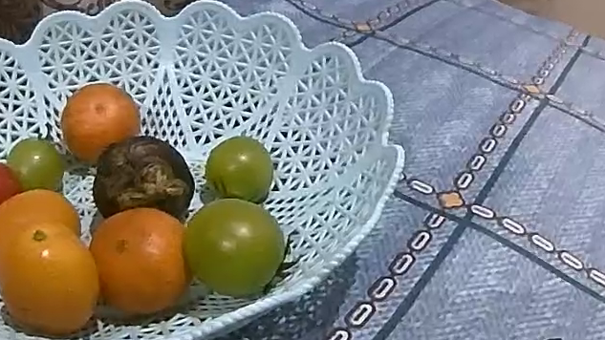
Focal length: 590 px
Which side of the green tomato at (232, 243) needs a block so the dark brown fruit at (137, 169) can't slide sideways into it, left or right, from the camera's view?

left

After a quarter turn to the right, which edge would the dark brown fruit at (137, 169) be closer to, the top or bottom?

top

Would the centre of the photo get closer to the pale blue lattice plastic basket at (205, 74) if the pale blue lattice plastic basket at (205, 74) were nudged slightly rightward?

yes

